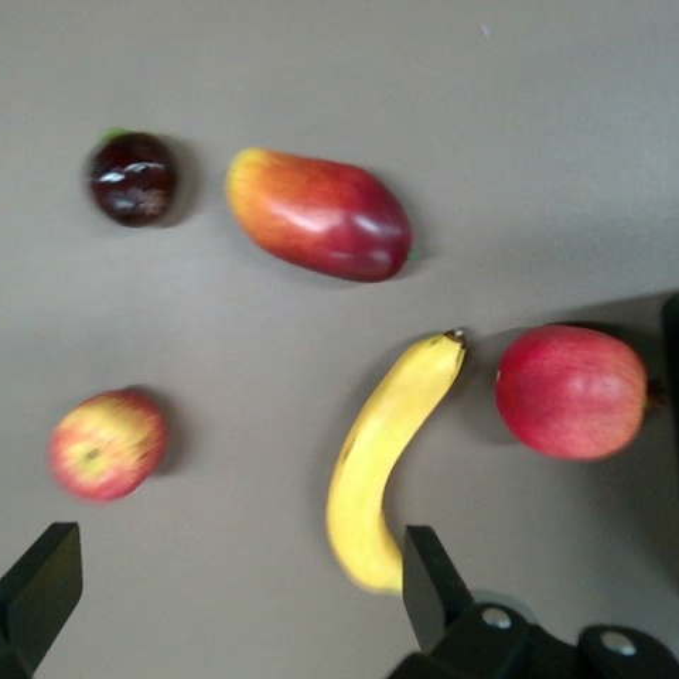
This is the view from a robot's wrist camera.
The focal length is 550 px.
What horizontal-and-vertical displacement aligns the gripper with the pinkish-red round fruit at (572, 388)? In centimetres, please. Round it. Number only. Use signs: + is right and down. (17, -3)
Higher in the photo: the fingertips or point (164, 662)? the fingertips
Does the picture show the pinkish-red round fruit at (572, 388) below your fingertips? no
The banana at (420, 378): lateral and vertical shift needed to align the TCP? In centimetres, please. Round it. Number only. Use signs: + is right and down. (10, -3)
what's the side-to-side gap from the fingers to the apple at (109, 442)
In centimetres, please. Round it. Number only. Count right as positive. -10
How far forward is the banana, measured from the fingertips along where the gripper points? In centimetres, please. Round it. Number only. 17
